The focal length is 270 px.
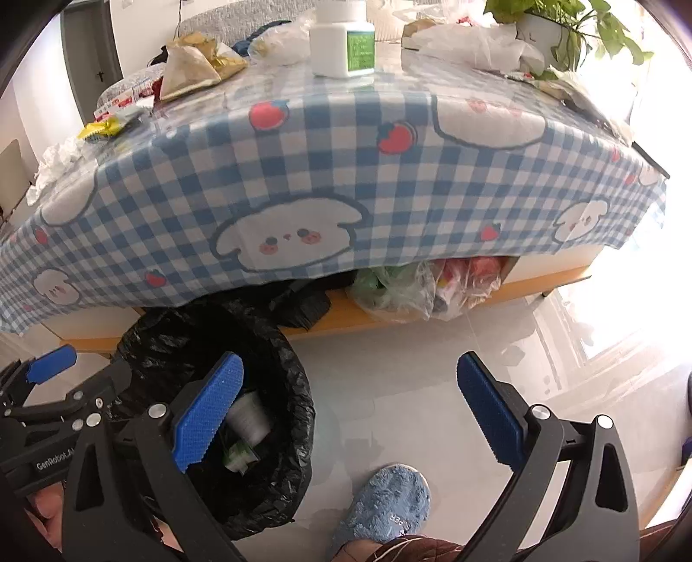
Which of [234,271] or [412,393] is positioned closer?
[234,271]

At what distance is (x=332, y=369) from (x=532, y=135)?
475mm

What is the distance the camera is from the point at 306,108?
12.6 centimetres

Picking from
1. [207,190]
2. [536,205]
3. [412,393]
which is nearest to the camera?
[207,190]

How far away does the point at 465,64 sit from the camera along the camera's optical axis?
0.268m

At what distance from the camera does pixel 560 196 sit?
0.661 ft

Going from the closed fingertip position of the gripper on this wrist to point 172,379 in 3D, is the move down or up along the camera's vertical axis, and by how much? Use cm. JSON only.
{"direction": "down", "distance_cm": 11.0}

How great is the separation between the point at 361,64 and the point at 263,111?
0.095 metres

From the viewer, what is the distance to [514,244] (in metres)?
0.257

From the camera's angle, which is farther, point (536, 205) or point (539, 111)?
point (536, 205)

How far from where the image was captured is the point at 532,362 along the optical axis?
1.619ft

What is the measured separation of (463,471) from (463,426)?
0.092m

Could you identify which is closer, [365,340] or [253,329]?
[253,329]

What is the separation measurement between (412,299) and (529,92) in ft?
1.012

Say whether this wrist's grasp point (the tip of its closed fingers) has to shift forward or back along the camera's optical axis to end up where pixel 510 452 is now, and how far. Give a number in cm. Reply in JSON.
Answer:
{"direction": "back", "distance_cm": 7.2}

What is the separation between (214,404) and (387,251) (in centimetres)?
19.4

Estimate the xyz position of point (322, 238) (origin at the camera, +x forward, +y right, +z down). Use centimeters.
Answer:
(21.2, -2.4, -3.5)

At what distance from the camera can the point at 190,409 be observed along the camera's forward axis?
0.065 metres

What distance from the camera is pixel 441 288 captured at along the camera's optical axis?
0.332m

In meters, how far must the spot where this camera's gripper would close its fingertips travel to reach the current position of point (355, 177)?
0.113

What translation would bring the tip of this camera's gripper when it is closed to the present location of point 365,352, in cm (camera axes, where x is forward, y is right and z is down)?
(38.0, 2.4, 10.3)

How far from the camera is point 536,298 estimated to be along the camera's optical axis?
1.936 ft

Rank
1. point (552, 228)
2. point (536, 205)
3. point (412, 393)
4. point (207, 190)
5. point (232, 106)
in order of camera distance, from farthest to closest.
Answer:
point (412, 393) > point (552, 228) > point (536, 205) > point (207, 190) > point (232, 106)

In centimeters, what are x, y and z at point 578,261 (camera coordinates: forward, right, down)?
(39.2, 45.5, -4.0)

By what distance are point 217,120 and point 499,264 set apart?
417 mm

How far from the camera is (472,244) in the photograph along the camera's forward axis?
0.810 ft

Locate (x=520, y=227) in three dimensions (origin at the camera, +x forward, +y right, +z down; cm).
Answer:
(23.4, 17.5, -5.6)
